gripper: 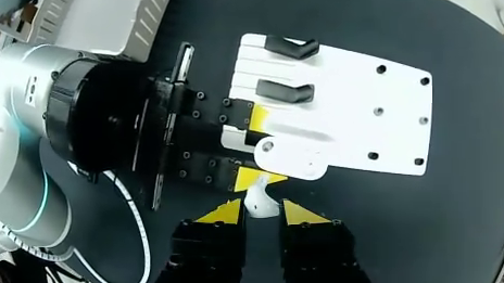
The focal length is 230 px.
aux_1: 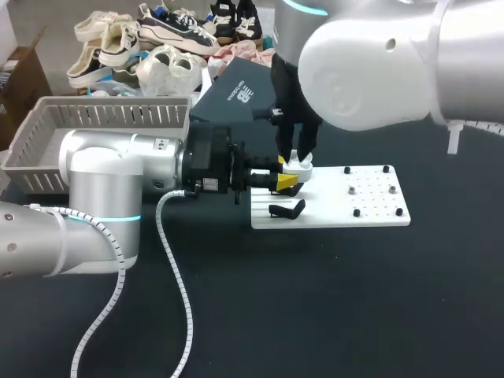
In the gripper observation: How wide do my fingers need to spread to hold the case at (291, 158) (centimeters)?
2.4 centimeters
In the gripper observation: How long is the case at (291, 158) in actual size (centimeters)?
5.0 centimeters
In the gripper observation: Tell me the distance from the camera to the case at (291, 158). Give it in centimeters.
14.8 centimeters
